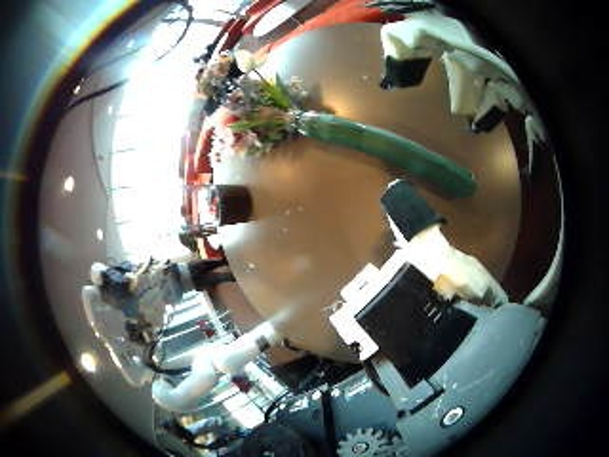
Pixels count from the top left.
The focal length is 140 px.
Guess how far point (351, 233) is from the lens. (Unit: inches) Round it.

Estimated at 8 in.

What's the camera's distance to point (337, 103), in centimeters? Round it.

That's 18 cm.

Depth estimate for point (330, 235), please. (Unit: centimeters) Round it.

I'd say 24 cm.

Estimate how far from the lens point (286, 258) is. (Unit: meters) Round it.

Close to 0.33 m.

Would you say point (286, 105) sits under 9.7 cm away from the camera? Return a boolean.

false

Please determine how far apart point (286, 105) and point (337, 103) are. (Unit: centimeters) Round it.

It comes to 9 cm.

